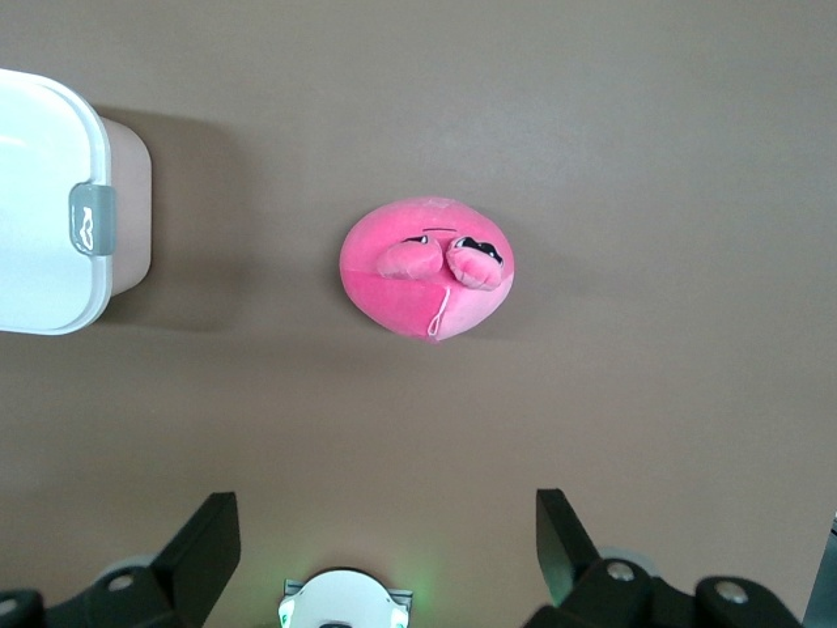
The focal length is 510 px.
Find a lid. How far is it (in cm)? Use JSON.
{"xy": [56, 195], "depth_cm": 46.0}
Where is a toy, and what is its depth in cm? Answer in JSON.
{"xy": [425, 262], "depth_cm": 43.3}
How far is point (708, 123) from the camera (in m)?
0.587
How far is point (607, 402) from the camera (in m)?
0.667
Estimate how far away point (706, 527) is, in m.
0.711
